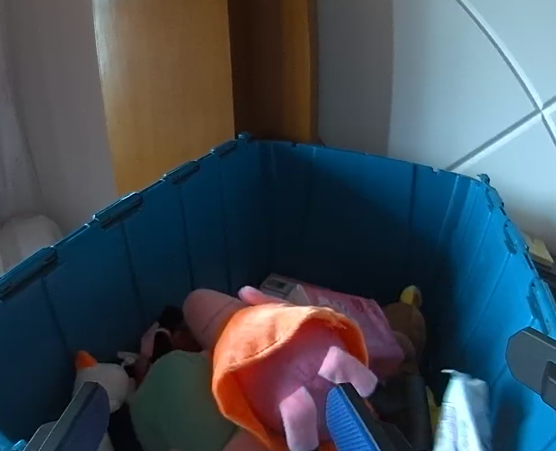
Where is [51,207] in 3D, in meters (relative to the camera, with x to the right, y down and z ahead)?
(-0.809, -0.096, 1.118)

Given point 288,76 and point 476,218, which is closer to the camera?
point 476,218

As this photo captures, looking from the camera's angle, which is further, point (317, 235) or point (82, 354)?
point (317, 235)

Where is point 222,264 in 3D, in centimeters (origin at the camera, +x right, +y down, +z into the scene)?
(-7.8, 5.5, 50.1)

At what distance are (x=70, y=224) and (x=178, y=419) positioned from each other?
1.115 metres

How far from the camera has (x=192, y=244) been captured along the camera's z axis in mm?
423

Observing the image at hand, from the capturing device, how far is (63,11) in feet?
2.552

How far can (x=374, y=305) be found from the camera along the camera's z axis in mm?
386

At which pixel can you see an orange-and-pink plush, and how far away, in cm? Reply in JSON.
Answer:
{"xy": [284, 359], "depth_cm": 19.5}

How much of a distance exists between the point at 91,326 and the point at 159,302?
0.332ft

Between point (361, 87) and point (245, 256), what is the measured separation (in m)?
0.375

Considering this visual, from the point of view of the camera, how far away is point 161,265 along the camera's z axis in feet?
1.208

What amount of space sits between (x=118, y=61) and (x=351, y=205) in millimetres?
501

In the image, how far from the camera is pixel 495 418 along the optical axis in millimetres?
206

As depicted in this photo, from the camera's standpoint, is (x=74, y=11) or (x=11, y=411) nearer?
(x=11, y=411)

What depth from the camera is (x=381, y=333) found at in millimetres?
343

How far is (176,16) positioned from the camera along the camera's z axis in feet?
1.709

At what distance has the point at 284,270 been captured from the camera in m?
0.656
